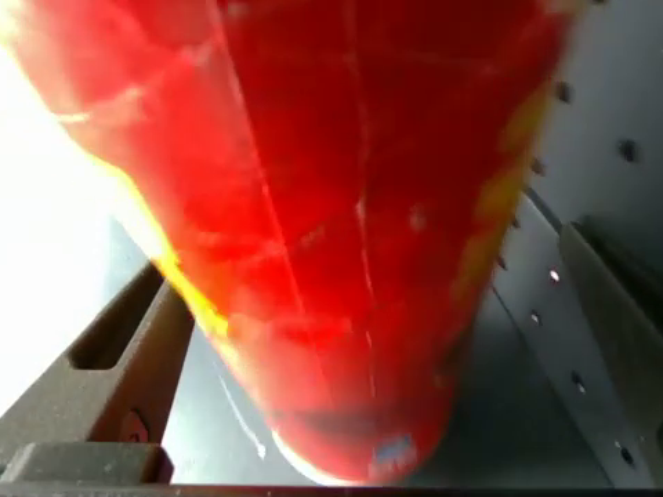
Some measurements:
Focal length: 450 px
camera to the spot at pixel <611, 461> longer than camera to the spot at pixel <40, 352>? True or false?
false

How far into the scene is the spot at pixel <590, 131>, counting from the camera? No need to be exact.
roughly 11 cm

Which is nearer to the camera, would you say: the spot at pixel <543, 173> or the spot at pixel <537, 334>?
the spot at pixel <543, 173>

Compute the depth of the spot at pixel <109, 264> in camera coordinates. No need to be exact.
roughly 25 cm

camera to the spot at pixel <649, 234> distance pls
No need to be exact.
roughly 9 cm

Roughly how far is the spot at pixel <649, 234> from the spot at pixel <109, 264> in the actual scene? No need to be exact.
roughly 24 cm

